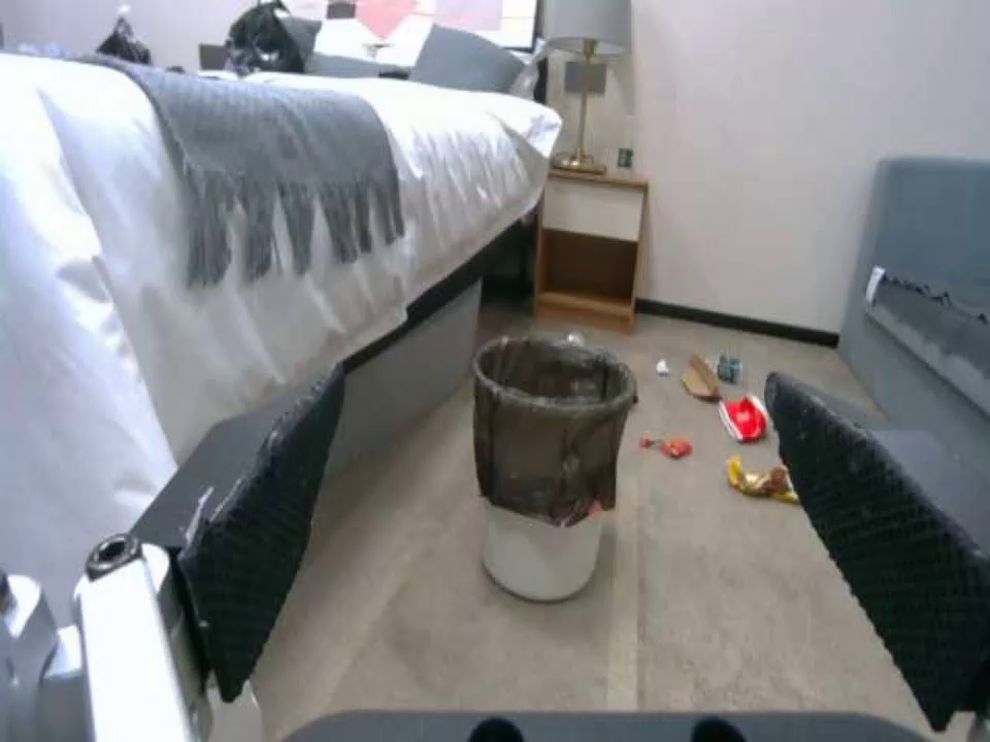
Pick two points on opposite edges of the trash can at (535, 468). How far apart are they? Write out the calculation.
Physical span ≈ 20.4 cm
Endpoints: (475, 468), (616, 468)
Span in pixels = 616 - 475 = 141 px
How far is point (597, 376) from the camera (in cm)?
84.8
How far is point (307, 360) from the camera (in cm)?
69.8
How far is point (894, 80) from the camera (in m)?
1.735
